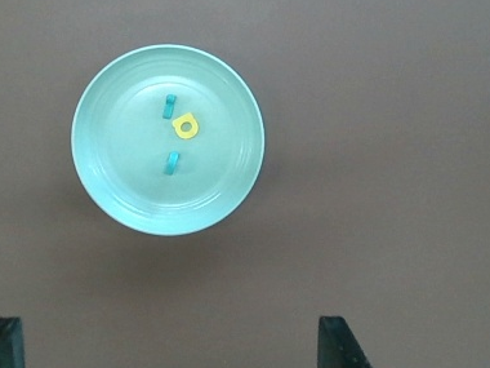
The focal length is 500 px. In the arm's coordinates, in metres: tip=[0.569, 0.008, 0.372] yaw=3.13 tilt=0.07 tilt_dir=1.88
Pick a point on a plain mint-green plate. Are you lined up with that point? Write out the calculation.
Plain mint-green plate: pixel (124, 140)
Spot straight below the gripper: (187, 144)
Gap right in the image ~ -0.066 m
Gap up in the image ~ 0.006 m
Image right, in the arm's axes = (cos(yaw), sin(yaw)) = (cos(3.13), sin(3.13)) = (-1.000, 0.012)
Image up, in the arm's axes = (-sin(yaw), cos(yaw)) = (-0.012, -1.000)
Move = gap right * image right + gap up * image up = -0.066 * (-1.000, 0.012) + 0.006 * (-0.012, -1.000) = (0.066, -0.007) m
Target = tip + move = (0.569, 0.008) + (0.066, -0.007) = (0.635, 0.001) m
Distance to move = sqrt(0.066**2 + (-0.007)**2) = 0.066 m
Lined up (within 0.02 m)? 0.066 >= 0.02, so no
